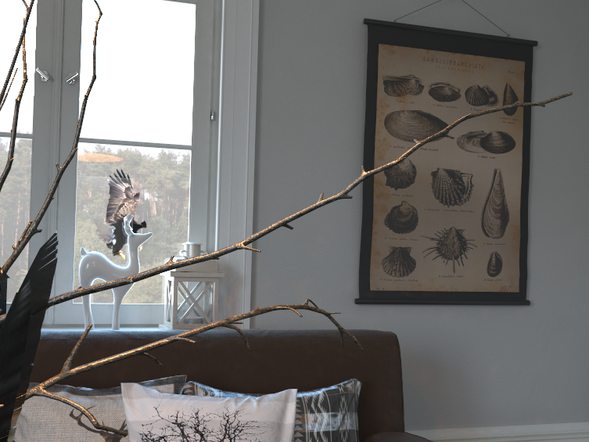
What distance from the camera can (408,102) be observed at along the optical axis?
2.81 m

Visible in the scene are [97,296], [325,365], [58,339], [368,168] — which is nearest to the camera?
[58,339]

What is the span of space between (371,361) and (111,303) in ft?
3.37

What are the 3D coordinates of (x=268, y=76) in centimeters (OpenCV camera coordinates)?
(-10, -56, 271)

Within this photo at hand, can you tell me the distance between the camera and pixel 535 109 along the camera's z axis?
119 inches

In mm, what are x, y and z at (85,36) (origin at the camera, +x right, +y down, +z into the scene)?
(-763, -674, 2590)

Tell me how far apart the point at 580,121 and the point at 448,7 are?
785 millimetres

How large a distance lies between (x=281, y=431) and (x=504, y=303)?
146 centimetres

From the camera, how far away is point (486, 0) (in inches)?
117

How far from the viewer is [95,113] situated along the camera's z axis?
259cm

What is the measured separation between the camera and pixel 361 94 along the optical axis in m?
2.81

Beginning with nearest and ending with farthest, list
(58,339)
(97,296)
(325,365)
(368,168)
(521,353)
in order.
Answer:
(58,339) < (325,365) < (97,296) < (368,168) < (521,353)

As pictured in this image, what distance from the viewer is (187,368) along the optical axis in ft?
6.50

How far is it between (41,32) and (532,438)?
254 cm

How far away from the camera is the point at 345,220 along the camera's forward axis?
2.77m

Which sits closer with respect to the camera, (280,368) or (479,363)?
(280,368)

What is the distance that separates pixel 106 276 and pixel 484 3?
192 cm

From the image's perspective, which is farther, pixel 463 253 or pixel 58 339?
pixel 463 253

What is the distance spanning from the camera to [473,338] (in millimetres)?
2895

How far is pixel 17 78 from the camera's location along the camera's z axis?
8.29ft

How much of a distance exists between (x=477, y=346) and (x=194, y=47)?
1.68 m

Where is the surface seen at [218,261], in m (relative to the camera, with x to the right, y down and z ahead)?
(-0.29, 0.15, 2.63)

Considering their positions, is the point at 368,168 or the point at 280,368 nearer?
the point at 280,368
